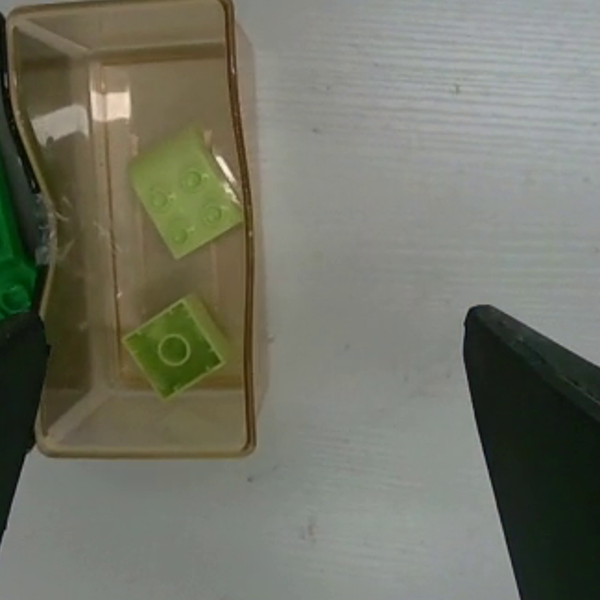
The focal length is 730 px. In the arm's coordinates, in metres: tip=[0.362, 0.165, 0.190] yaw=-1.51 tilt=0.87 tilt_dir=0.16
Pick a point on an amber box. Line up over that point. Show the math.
Amber box: pixel (257, 327)
Where the gripper would land: (314, 272)
Error right in the picture ≈ -0.024 m
Error up in the picture ≈ -0.023 m
Picture right, in the arm's axes = (cos(yaw), sin(yaw)) = (cos(-1.51), sin(-1.51)) = (0.061, -0.998)
Picture up, in the arm's axes = (-sin(yaw), cos(yaw)) = (0.998, 0.061)
Move = error right × picture right + error up × picture up = -0.024 × (0.061, -0.998) + (-0.023) × (0.998, 0.061) = (-0.024, 0.023) m
Target = tip + move = (0.362, 0.165) + (-0.024, 0.023) = (0.338, 0.188) m
Distance to move = √((-0.024)² + 0.023²) = 0.033 m
Lined up before moving (within 0.02 m)? 0.033 ≥ 0.02, so no
